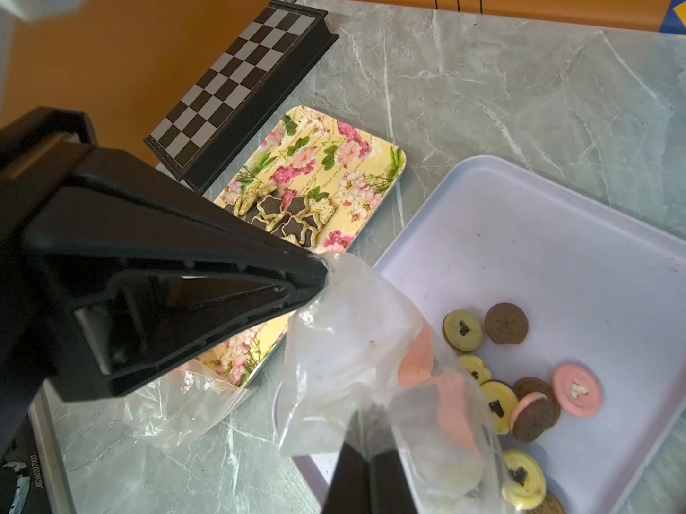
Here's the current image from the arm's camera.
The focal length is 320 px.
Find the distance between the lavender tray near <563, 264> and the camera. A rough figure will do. It's about 24 centimeters away.
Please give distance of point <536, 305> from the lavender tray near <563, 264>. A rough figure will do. It comes to 4 centimeters.
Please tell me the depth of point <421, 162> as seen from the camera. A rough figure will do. The depth is 34 centimeters.
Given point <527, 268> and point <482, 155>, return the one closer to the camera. Point <527, 268> is the nearer one.
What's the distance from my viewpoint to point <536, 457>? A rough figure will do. Approximately 21 centimeters.
